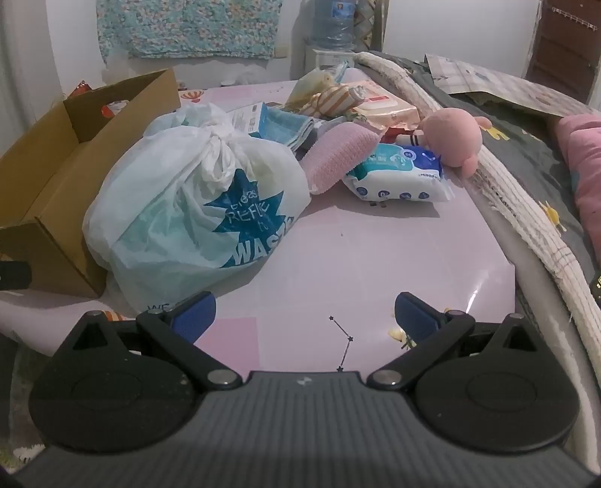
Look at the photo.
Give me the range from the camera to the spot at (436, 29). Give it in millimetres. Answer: Around 1517 mm.
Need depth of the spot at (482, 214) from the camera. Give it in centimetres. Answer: I'd estimate 35.5 cm.
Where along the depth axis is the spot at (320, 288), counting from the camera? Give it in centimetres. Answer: It's roughly 26.9 cm from the lens.
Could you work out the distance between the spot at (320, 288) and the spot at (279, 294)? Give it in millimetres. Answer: I'd say 41 mm.
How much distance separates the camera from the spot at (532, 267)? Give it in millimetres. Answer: Depth: 274 mm.
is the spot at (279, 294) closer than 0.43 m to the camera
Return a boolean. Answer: true
